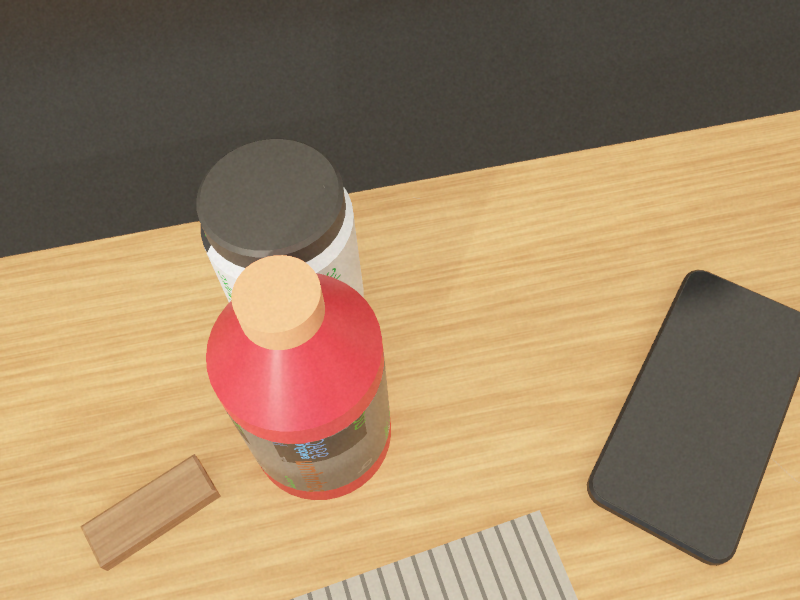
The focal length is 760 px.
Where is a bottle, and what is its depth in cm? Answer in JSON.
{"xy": [302, 377], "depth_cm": 26.8}
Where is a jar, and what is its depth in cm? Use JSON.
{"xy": [277, 211], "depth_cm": 32.4}
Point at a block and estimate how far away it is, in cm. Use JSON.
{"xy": [149, 512], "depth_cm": 34.6}
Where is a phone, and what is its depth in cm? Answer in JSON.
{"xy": [702, 418], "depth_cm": 36.5}
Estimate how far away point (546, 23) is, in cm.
50.9
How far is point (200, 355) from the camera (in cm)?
39.7
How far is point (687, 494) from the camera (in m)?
0.347
